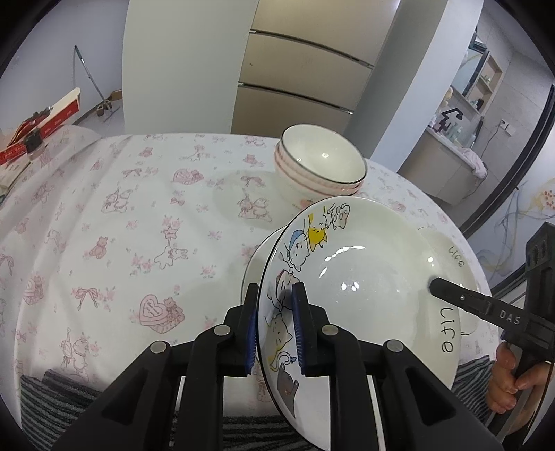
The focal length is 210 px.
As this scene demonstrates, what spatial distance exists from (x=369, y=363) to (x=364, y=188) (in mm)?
370

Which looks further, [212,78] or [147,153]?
[212,78]

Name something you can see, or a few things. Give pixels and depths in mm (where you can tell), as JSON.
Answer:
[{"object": "red box", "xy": [47, 121]}, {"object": "pink-print cloth", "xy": [139, 215], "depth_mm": 220}, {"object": "cartoon-cat plate", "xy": [364, 278], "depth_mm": 172}]

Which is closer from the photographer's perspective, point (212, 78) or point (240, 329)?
point (240, 329)

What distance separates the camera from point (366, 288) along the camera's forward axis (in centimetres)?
16.8

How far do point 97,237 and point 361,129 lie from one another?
54.77 inches

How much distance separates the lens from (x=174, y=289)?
183 mm

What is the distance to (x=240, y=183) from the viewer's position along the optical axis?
296 millimetres

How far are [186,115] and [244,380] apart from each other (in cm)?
156.5

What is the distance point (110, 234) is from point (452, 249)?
1.798 feet

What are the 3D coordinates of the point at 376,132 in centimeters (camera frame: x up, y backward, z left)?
(57.4, -100.9, -55.6)

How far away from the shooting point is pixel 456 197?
125.5 cm

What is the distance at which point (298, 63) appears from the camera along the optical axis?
2.066 feet

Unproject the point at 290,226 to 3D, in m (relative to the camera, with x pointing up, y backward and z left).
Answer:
(0.004, -0.131, -0.008)

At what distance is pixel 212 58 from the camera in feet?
3.034

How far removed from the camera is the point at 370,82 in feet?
3.378

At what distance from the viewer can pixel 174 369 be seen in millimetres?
61

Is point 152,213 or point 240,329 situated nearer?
point 240,329
